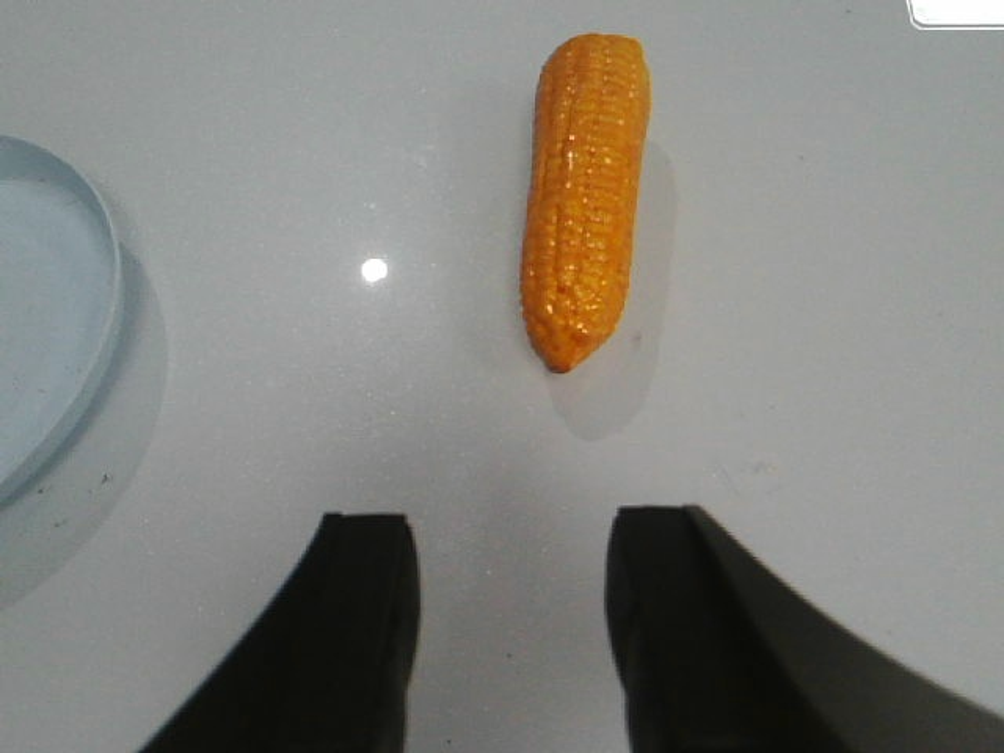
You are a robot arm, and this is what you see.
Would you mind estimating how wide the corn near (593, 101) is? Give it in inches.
1.5 in
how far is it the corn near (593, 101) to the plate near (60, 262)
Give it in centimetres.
22.4 cm
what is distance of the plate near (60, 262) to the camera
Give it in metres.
0.320 m
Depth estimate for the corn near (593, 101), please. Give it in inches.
11.0 in
